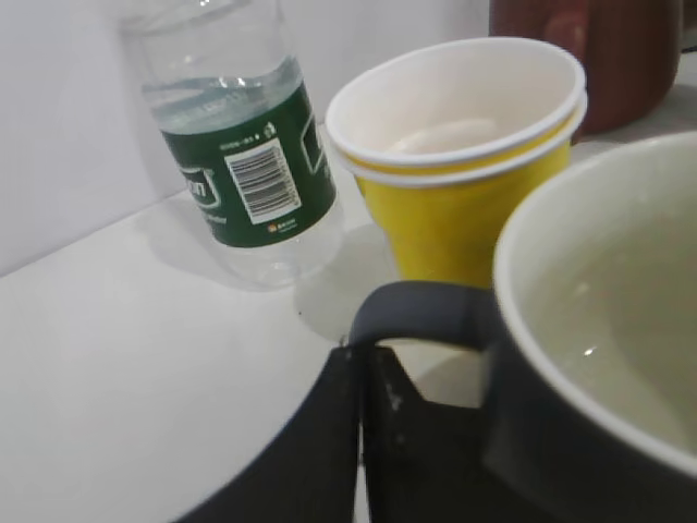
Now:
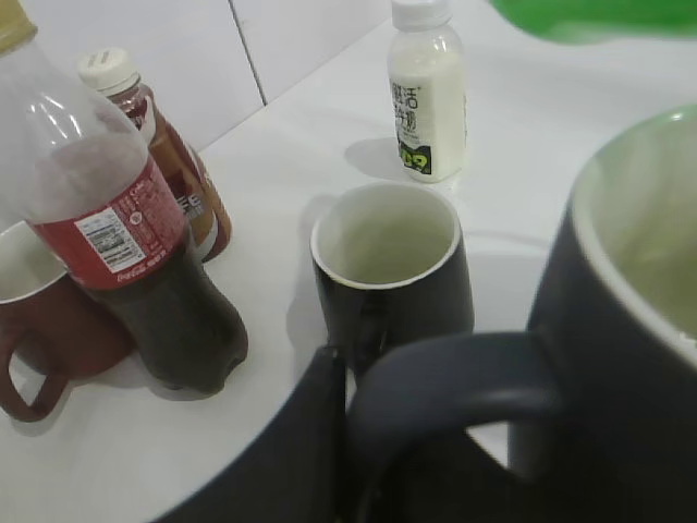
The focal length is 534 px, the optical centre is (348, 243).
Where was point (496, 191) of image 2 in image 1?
out of view
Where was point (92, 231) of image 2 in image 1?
out of view
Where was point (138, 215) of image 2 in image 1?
out of view
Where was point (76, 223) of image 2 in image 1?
out of view
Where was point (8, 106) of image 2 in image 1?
out of view
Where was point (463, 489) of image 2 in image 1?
on the gripper
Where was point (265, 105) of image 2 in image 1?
out of view
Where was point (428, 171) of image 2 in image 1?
out of view
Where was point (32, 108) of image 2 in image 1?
out of view
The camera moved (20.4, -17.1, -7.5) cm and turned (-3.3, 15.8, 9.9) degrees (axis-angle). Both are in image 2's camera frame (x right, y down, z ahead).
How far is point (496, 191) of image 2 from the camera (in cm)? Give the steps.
Same point in image 1: out of view, so can't triangulate
Depth ~ 41.5 cm
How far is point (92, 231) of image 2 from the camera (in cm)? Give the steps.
Same point in image 1: out of view, so can't triangulate
Depth ~ 23.3 cm
